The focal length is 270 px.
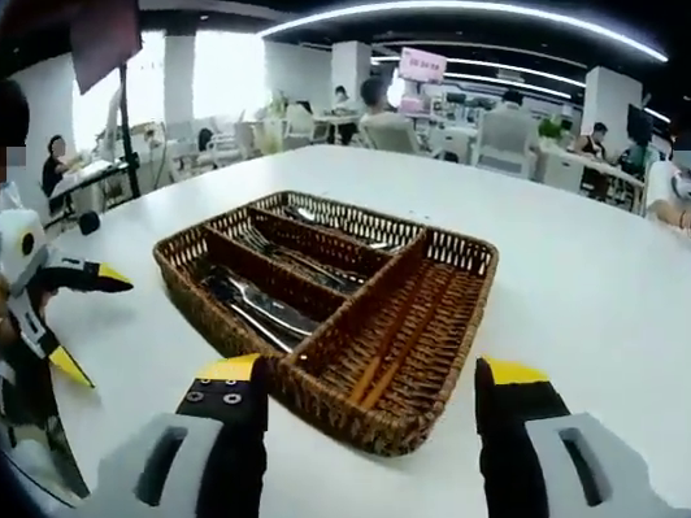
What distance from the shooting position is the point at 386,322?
0.258 m

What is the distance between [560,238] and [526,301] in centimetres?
26.2

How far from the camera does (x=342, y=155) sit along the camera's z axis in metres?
1.010

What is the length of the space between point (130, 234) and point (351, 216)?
44.6 cm

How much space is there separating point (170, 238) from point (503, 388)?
372 mm

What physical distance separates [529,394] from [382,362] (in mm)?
154

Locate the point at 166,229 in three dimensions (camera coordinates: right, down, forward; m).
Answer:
(-0.344, -0.052, 0.446)

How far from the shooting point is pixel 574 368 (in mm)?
183

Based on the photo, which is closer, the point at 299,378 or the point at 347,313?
the point at 299,378

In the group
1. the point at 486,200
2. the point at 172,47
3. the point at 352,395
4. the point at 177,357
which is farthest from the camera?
the point at 172,47

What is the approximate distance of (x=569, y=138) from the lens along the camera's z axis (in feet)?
6.604

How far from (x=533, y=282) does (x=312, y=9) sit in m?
4.769

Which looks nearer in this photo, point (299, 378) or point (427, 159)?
point (299, 378)

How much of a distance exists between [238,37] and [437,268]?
498.3 cm

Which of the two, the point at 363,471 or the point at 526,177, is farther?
the point at 526,177

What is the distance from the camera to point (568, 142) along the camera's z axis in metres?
2.032

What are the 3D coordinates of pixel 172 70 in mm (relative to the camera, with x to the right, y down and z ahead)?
(-2545, -2594, 2633)

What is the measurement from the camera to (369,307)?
0.815 feet

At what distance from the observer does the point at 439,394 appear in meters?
0.139

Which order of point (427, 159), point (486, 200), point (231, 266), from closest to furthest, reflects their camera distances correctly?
point (231, 266)
point (486, 200)
point (427, 159)

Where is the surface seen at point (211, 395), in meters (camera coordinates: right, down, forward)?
(-0.047, 0.047, 0.079)

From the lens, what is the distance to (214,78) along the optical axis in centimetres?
320.3

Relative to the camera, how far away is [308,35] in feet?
12.553
